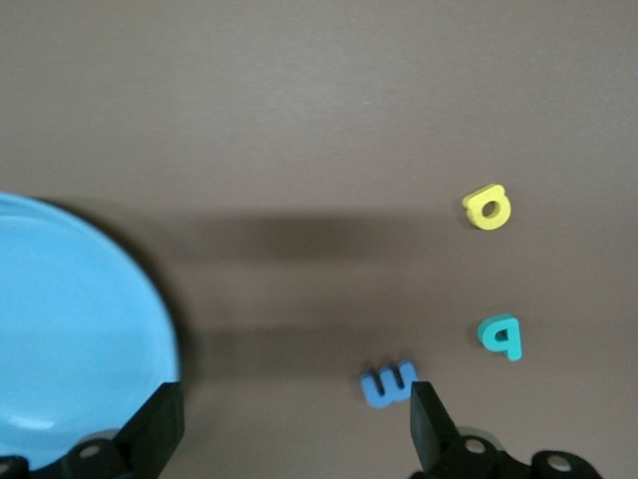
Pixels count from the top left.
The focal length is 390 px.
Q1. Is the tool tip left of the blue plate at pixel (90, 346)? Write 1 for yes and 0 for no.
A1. 0

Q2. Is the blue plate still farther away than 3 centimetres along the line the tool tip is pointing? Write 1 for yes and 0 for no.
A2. 1

